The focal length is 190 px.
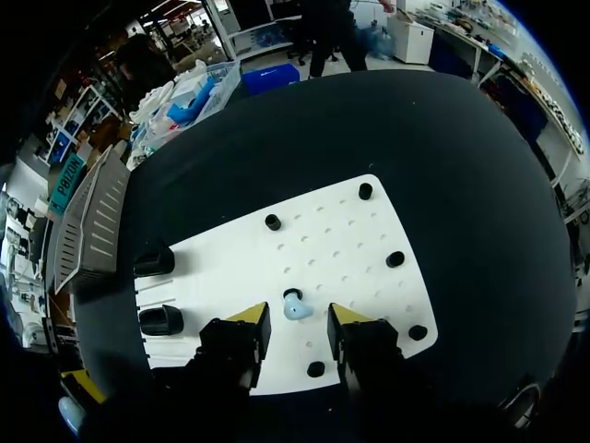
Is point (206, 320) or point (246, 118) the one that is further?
point (246, 118)

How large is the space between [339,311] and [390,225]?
0.087 m

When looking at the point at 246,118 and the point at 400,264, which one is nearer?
the point at 400,264

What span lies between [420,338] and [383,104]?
270 mm

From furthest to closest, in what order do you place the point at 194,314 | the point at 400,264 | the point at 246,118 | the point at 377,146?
the point at 246,118, the point at 377,146, the point at 194,314, the point at 400,264

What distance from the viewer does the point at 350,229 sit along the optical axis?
0.496 ft

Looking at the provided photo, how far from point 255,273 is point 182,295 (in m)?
0.083

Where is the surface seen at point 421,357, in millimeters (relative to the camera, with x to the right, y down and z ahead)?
(102, 105, 113)

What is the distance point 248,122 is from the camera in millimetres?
232

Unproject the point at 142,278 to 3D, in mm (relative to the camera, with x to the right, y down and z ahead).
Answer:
(-189, 56, 174)

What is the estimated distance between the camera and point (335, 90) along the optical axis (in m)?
0.228

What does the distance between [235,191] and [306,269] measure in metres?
0.112

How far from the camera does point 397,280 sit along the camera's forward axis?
0.434 ft

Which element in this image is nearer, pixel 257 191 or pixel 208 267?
pixel 208 267

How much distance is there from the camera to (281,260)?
15.3cm

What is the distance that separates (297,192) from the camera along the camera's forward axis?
0.180m

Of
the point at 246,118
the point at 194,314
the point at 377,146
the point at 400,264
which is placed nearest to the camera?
the point at 400,264

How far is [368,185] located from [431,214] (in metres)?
0.070

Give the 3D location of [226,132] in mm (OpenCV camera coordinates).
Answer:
(-102, -139, 234)

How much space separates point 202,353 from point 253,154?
0.202m

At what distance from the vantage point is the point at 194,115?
453 millimetres

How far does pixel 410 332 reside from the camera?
114 millimetres

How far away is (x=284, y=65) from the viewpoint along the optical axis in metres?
0.898
